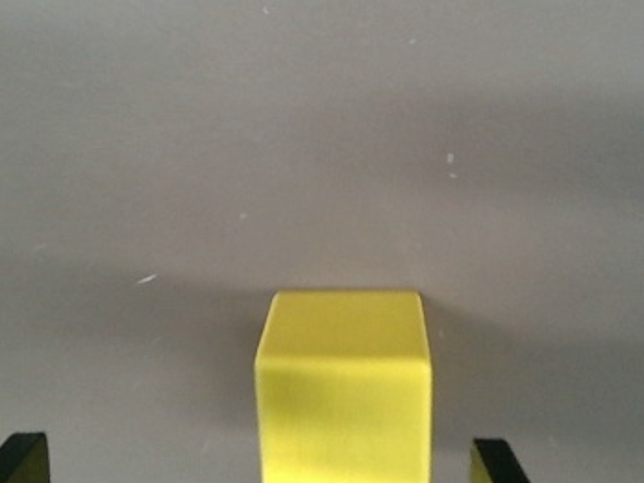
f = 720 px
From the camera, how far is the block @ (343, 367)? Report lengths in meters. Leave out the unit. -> 0.198
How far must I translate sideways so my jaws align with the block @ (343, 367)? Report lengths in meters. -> right: 0.019
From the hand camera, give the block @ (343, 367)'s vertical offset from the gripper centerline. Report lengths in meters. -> up: 0.008
